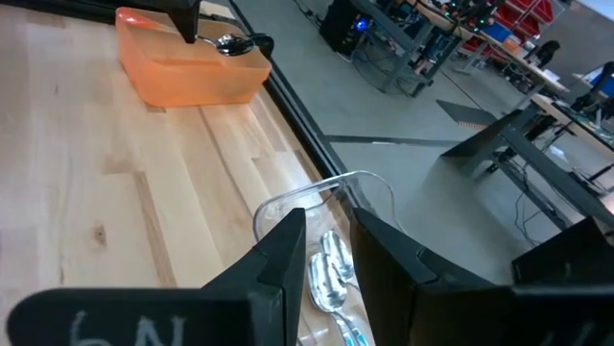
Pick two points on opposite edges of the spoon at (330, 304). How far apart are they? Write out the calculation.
True span ≈ 3.1 cm
Opposite edges: (320, 310), (346, 297)
Span in pixels = √((346 - 320)² + (310 - 297)²) = 29 px
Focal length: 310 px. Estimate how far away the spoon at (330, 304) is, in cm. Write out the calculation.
Distance from the camera = focal length · true span / span in pixels = 310 · 3.1 / 29 = 33.1 cm
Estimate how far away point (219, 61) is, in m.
0.537
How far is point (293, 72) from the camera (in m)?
2.666
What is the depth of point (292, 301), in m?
0.064
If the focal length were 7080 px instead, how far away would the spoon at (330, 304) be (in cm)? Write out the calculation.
Distance from the camera = focal length · true span / span in pixels = 7080 · 3.1 / 29 = 756.8 cm
